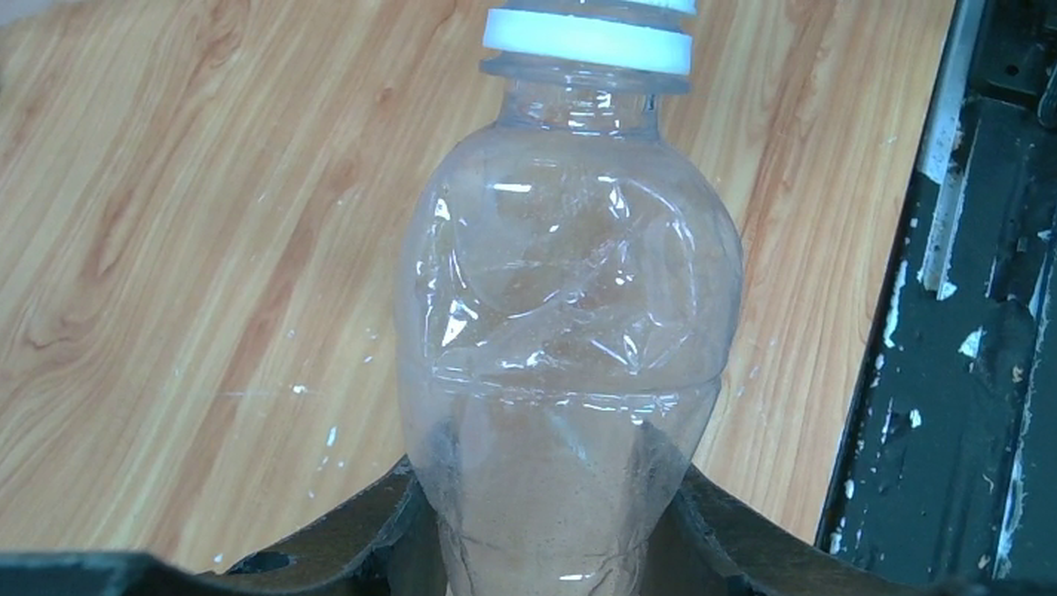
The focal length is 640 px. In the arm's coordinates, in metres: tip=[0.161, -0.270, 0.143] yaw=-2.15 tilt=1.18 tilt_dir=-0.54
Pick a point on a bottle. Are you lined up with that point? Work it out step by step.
Bottle: at (567, 289)
Where the gripper would land if lowered vertically: (548, 438)
Error right in the image ≈ 0.009 m
Error up in the image ≈ 0.010 m
Image right, in the arm's axes = (cos(yaw), sin(yaw)) = (cos(-2.15), sin(-2.15)) = (-0.547, -0.837)
Image up, in the arm's axes = (-sin(yaw), cos(yaw)) = (0.837, -0.547)
Move = error right · image right + error up · image up = 0.009 · (-0.547, -0.837) + 0.010 · (0.837, -0.547) = (0.003, -0.013) m
Goal = tip + move = (0.161, -0.270) + (0.003, -0.013) = (0.164, -0.283) m
Distance to move = √(0.003² + (-0.013)²) = 0.013 m
Lined up (within 0.02 m)? 0.013 < 0.02, so yes
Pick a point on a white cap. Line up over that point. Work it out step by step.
White cap: at (593, 40)
Where the gripper would land if lowered vertically: (548, 438)
Error right in the image ≈ 0.013 m
Error up in the image ≈ 0.041 m
Image right, in the arm's axes = (cos(yaw), sin(yaw)) = (cos(-2.15), sin(-2.15)) = (-0.547, -0.837)
Image up, in the arm's axes = (-sin(yaw), cos(yaw)) = (0.837, -0.547)
Move = error right · image right + error up · image up = 0.013 · (-0.547, -0.837) + 0.041 · (0.837, -0.547) = (0.027, -0.033) m
Goal = tip + move = (0.161, -0.270) + (0.027, -0.033) = (0.188, -0.303) m
Distance to move = √(0.027² + (-0.033)²) = 0.043 m
Already lined up (within 0.02 m)? 0.043 ≥ 0.02, so no
